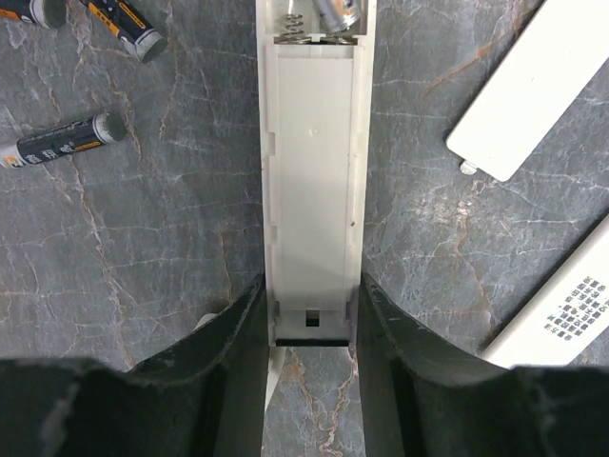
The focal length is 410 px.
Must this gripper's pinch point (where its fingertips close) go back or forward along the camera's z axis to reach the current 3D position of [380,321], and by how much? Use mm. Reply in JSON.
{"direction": "back", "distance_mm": 52}

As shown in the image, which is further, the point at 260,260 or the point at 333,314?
the point at 260,260

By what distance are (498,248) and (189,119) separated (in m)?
0.112

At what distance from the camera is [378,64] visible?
0.398ft

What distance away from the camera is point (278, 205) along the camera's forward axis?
116mm

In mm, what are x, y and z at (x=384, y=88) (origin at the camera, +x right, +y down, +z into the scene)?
(24, -42, 124)

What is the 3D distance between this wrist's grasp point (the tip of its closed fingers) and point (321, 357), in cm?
3.8

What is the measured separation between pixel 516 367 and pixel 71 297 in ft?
0.577

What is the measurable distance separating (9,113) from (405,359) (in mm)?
149

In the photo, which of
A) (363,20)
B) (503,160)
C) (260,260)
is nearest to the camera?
(363,20)

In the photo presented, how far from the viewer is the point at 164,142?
0.139 meters

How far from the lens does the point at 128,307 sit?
16.8cm

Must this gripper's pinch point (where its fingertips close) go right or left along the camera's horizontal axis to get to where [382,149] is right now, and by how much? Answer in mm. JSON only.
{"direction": "right", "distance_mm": 22}

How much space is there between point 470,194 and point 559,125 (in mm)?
33

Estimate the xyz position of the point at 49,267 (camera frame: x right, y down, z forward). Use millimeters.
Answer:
(-100, 15, 164)

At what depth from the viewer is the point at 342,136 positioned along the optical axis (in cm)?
10.8

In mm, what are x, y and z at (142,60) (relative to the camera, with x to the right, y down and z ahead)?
(-48, -49, 122)

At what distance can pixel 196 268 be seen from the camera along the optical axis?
15.7 cm

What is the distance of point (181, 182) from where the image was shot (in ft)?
0.471

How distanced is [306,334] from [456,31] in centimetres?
10.1

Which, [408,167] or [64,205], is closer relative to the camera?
[408,167]

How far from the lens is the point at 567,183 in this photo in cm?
12.8

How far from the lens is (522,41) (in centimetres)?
11.1

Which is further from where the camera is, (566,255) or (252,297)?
(566,255)

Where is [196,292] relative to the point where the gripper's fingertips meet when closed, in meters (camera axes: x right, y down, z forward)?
(-0.045, 0.006, 0.012)

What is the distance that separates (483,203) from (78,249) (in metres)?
0.149

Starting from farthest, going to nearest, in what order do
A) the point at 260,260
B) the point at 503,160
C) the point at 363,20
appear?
the point at 260,260 → the point at 503,160 → the point at 363,20
